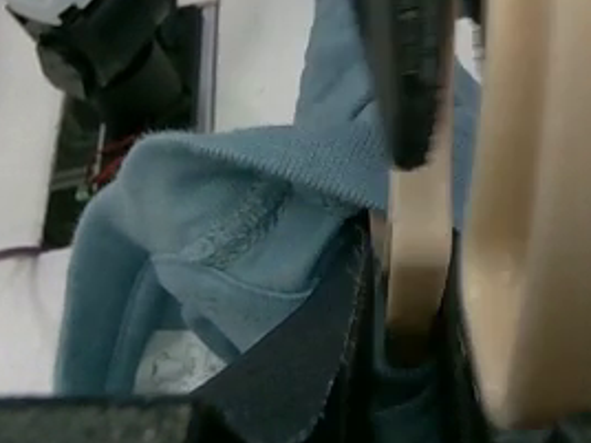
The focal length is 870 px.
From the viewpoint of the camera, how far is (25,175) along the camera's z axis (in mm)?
684

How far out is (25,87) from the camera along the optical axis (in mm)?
735

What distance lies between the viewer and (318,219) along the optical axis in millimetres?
153

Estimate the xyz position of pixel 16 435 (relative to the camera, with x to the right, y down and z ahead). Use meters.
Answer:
(-0.011, 0.009, 0.039)

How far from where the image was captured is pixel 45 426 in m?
0.039

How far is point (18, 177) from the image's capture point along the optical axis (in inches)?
26.96

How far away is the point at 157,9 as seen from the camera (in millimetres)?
592

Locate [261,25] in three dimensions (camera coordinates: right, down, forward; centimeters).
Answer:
(-2.7, -15.6, 69.1)

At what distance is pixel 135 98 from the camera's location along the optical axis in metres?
0.631

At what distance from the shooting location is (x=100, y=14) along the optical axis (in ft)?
1.825

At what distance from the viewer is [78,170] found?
671mm

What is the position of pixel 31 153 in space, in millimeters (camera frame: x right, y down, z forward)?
(-199, -54, 693)
